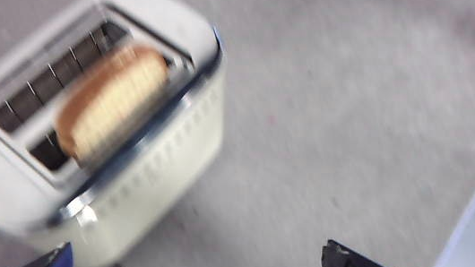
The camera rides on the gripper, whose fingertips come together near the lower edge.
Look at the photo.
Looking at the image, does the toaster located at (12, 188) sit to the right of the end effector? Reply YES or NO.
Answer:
NO
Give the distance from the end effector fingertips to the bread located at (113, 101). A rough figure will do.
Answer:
around 8 inches
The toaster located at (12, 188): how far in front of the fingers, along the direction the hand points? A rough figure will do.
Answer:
around 7 inches
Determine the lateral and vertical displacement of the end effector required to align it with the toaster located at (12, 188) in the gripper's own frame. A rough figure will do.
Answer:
6 inches left, 2 inches down
